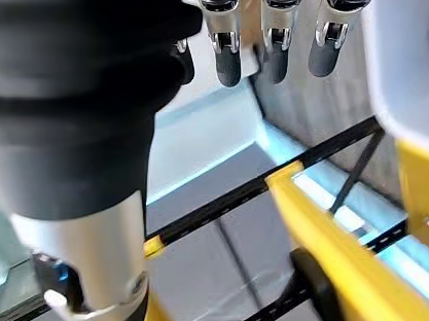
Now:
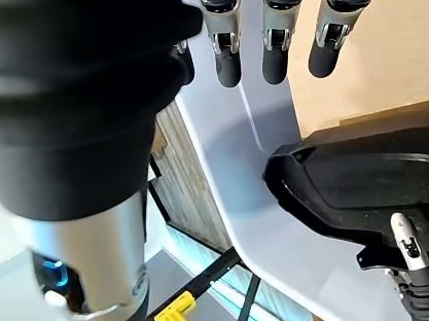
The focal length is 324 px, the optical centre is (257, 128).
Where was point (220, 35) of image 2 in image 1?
on the gripper
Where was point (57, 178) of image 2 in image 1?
on the gripper
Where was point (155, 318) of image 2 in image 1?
[269, 181]
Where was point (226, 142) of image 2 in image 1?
[395, 0]
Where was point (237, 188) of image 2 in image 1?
[394, 55]
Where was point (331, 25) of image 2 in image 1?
on the gripper
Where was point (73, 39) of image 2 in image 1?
on the gripper
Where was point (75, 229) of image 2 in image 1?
on the gripper
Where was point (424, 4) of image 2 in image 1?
out of view
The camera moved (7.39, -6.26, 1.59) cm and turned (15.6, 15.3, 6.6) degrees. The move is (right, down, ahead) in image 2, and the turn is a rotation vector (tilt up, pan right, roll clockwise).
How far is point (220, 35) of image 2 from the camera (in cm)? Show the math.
Same point in image 1: it moves with the camera, so can't triangulate
Depth by eye ≈ 15.2 cm
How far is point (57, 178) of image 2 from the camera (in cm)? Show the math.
Same point in image 1: it moves with the camera, so can't triangulate
Depth by eye ≈ 5.7 cm
